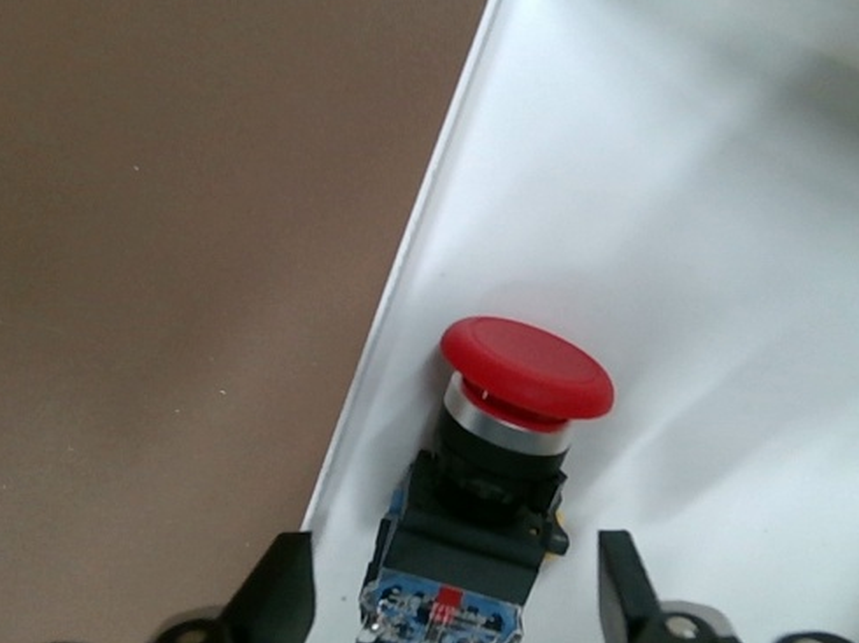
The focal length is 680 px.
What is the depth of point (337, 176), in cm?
30.2
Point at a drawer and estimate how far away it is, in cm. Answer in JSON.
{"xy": [775, 239], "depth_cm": 15.8}
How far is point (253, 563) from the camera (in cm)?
35.7
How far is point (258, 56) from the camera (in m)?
0.29
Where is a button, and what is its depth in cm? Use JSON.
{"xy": [528, 370], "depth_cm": 14.0}
